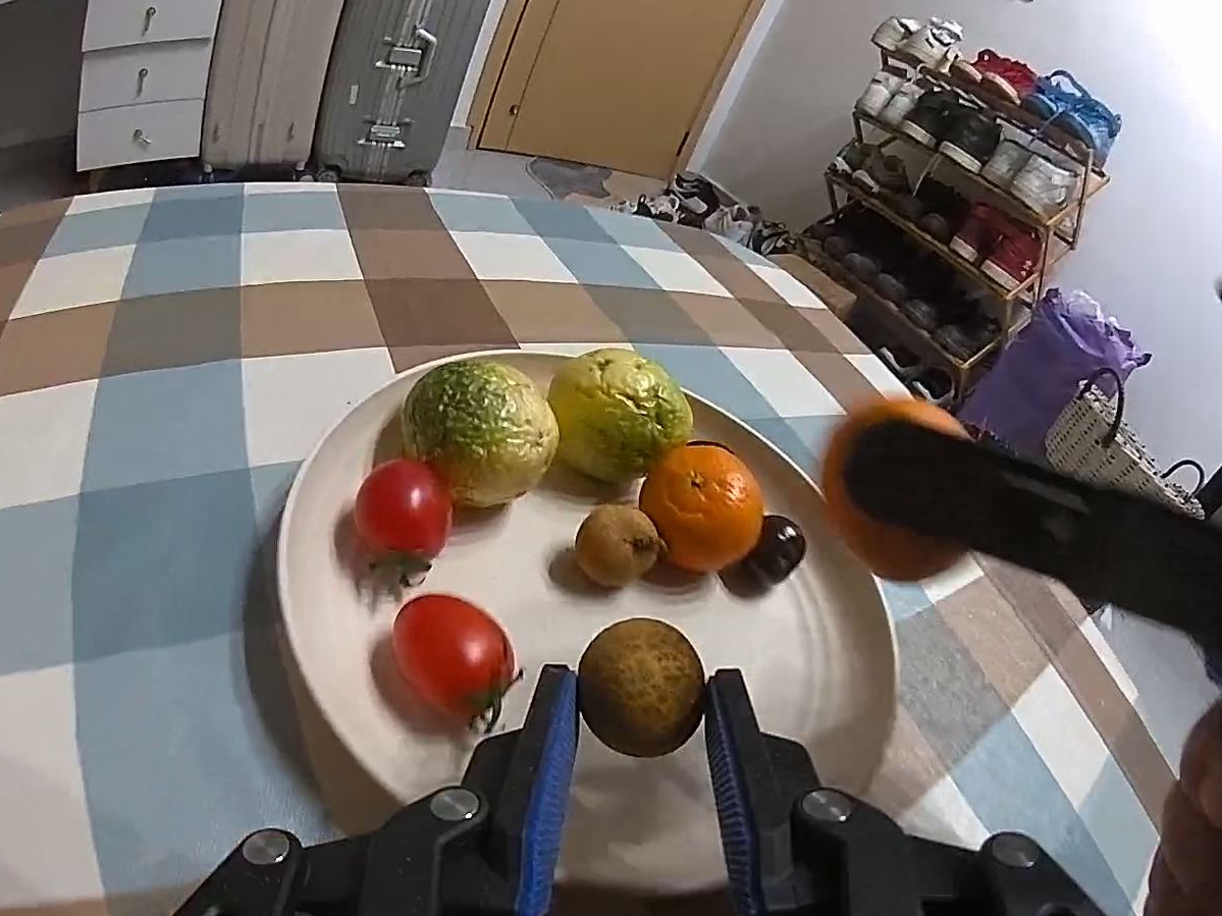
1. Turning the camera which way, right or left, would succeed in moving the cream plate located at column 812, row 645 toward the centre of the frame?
right
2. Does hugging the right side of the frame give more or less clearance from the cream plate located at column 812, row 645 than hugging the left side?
less
